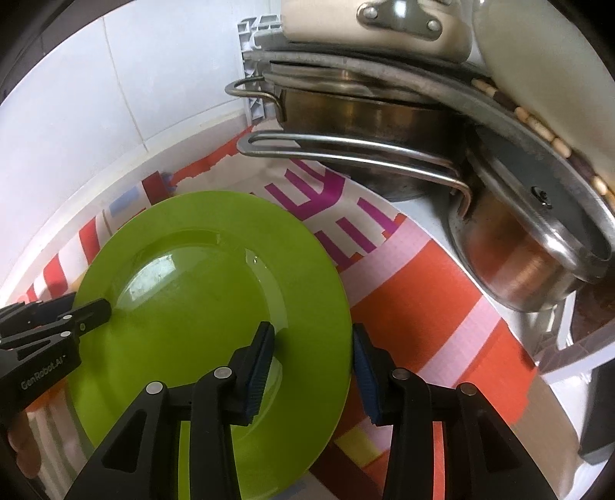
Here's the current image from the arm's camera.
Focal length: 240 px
Query: Which is further off, pixel [329, 357] or the long handle located at [346, 152]?
a) pixel [329, 357] b) the long handle located at [346, 152]
Result: b
Query: Are the camera and pixel [223, 166] separated by more than 0.1 m?
a) Yes b) No
Result: a
Query: What's the depth to pixel [360, 94]?
a) 0.257 m b) 0.121 m
Result: b
Query: quick check: pixel [292, 109] or pixel [499, 269] closer to cam?
a) pixel [292, 109] b) pixel [499, 269]
Result: b
Query: What distance is pixel [126, 257] from the camera at?
a) 0.148 m b) 0.241 m
Result: a
